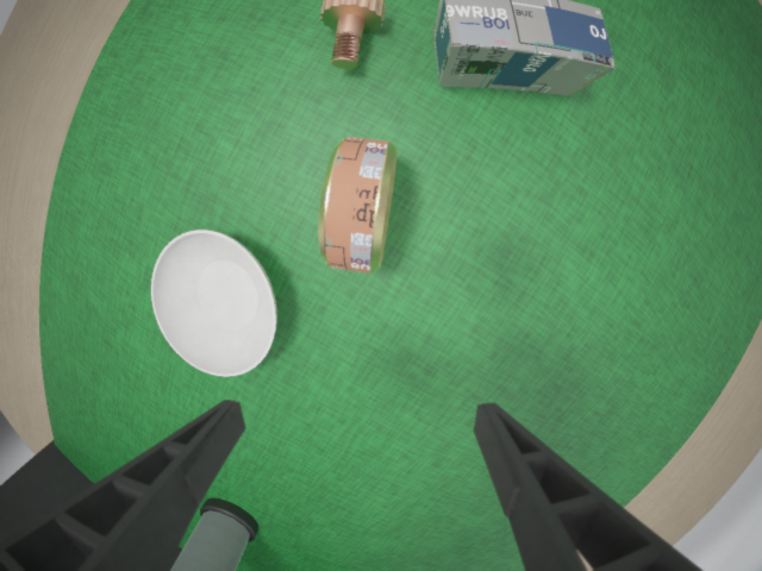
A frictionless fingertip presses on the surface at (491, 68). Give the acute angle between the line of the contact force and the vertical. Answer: 90 degrees
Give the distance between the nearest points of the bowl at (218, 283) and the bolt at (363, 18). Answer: 15 cm
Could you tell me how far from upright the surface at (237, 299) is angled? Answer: 90 degrees
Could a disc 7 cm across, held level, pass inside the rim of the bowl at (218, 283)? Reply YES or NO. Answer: YES
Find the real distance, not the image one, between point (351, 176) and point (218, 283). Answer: 17 cm
